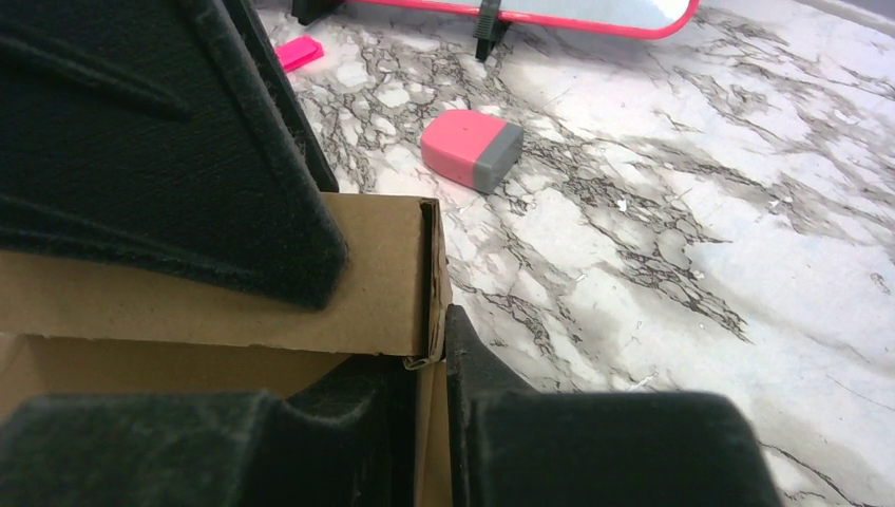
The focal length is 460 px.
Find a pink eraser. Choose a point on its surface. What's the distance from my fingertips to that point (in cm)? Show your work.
Where the fingertips would meet: at (434, 314), depth: about 14.9 cm
Pink eraser: at (471, 142), depth: about 25.8 cm
Forward = object depth - fingertip depth = 25.8 - 14.9 = 10.9 cm
Right of the fingertips: about 1.7 cm
Down from the fingertips: about -8.3 cm
Straight-line distance = sqrt(forward^2 + right^2 + down^2) = sqrt(10.9^2 + 1.7^2 + (-8.3)^2) = 13.8 cm
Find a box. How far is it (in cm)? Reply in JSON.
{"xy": [113, 327], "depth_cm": 8.3}
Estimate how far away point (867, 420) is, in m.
0.186
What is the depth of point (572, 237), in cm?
24.4
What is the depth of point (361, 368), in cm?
9.1
